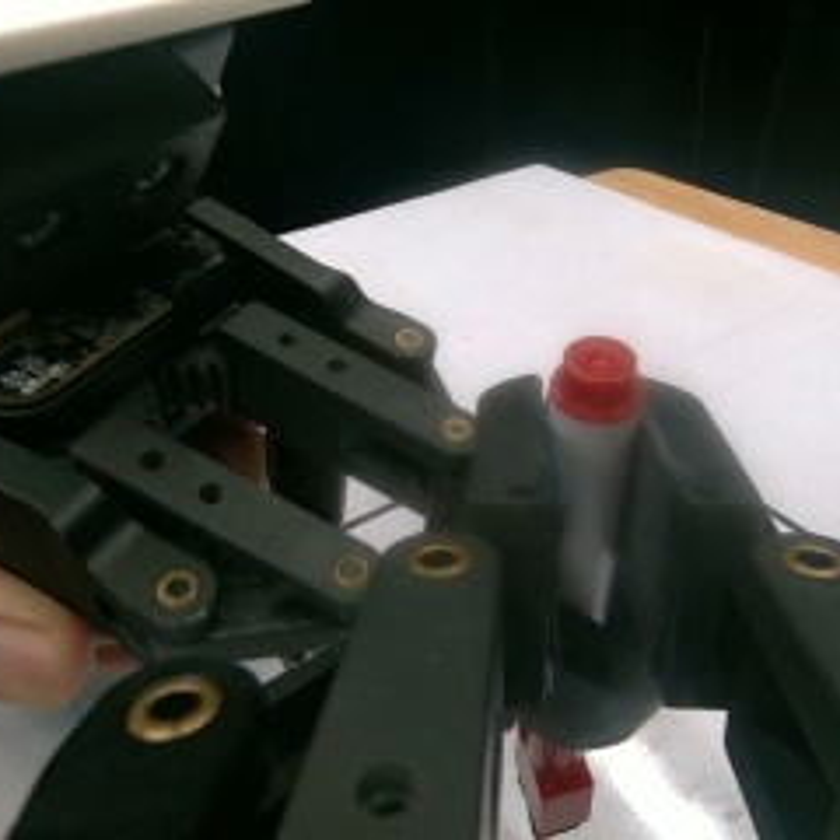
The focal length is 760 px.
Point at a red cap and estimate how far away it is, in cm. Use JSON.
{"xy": [596, 379], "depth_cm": 9.1}
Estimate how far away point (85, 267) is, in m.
0.121
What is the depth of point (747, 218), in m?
0.554
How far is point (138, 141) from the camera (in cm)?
11.4
